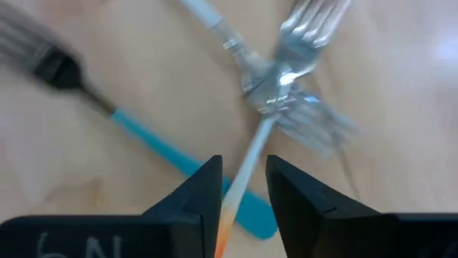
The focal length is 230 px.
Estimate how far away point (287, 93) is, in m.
0.136
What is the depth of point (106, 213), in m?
0.132
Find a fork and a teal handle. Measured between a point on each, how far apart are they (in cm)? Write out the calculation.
Fork: pixel (308, 29), depth ≈ 13.8 cm
Teal handle: pixel (255, 218), depth ≈ 13.2 cm
Difference in the image plane ≈ 11.4 cm
Depth difference = 13.8 - 13.2 = 0.6 cm
Straight-line distance = sqrt(difference in the image plane^2 + depth difference^2) = sqrt(11.4^2 + 0.6^2) = 11.4 cm
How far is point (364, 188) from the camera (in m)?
0.137
